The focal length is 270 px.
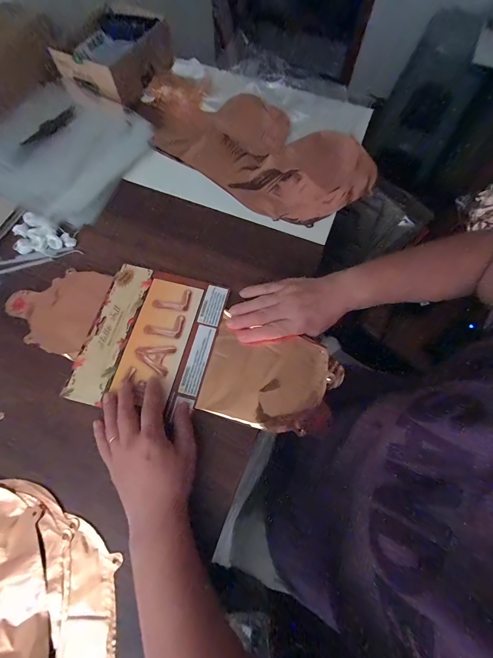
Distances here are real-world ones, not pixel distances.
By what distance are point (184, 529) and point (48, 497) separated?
16.0 cm

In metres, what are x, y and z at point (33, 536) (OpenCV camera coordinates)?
(-0.221, 0.216, 0.285)

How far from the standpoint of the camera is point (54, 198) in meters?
0.43

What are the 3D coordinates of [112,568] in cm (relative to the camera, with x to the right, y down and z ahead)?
(-13.5, 24.1, 27.7)

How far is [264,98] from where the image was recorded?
1.685ft

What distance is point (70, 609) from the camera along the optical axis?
26.4 centimetres

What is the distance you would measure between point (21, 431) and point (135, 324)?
0.18 meters

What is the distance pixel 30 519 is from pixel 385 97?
81.6 centimetres

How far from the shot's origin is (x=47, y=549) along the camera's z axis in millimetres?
283

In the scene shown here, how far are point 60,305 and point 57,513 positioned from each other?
0.816ft

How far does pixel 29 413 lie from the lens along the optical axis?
1.079ft

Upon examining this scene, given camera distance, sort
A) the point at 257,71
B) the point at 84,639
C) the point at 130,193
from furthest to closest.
the point at 257,71 → the point at 130,193 → the point at 84,639

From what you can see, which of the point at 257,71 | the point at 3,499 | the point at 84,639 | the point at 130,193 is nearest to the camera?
the point at 84,639

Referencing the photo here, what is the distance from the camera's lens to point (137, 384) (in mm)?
337

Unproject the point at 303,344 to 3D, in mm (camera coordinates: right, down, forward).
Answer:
(75, 21, 359)

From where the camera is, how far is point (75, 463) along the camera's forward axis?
1.025ft

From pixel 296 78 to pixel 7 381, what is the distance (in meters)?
0.71

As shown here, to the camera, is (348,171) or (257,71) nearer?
(348,171)

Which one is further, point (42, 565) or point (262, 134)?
point (262, 134)

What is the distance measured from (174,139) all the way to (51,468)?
0.53 m

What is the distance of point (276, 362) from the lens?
1.166 ft

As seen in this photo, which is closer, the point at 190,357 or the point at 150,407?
the point at 150,407

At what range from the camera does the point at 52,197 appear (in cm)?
43.2
